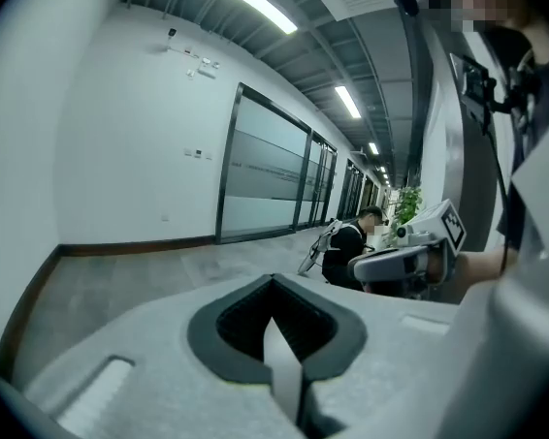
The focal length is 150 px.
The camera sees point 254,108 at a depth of 202.6 cm.
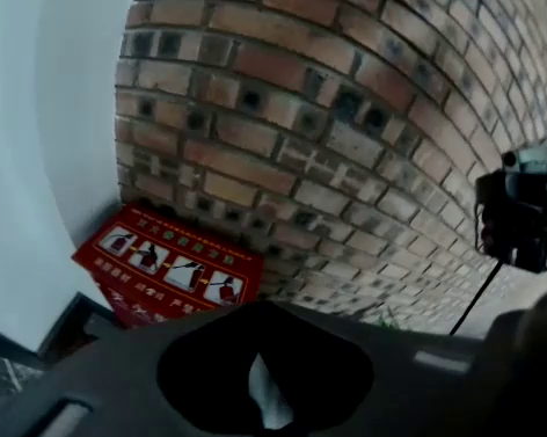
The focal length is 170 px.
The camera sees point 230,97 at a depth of 25.4 cm.
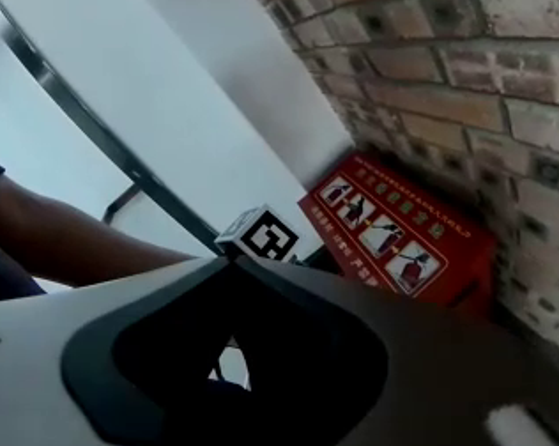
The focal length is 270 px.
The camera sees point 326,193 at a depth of 61.3 cm.
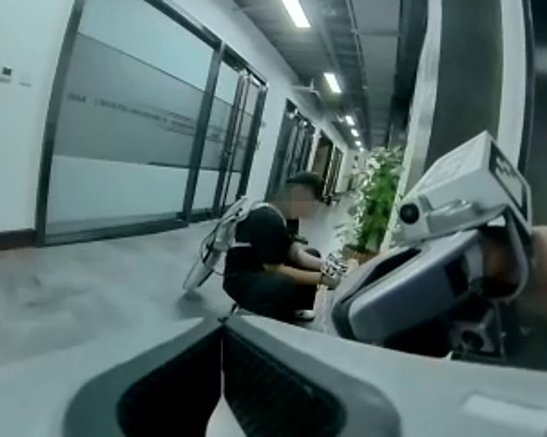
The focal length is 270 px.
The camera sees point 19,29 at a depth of 110.7 cm.
